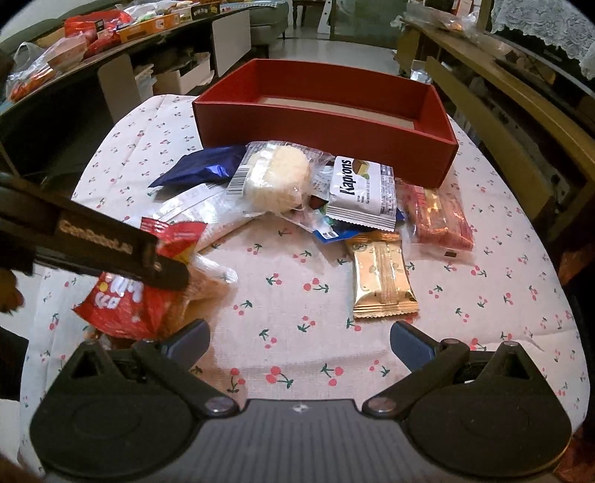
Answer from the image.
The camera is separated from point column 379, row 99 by 367mm.
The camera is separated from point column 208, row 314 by 197mm.
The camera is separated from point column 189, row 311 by 197mm.
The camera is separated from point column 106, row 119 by 455mm.
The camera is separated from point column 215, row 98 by 289mm.
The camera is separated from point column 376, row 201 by 219mm.
